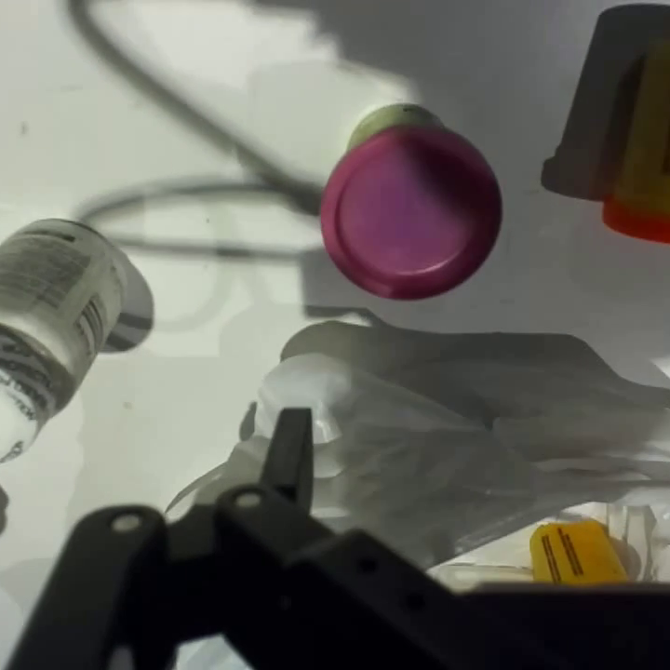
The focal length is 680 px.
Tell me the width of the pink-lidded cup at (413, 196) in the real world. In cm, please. 5.0 centimetres.
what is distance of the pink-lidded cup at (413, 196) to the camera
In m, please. 0.191 metres.
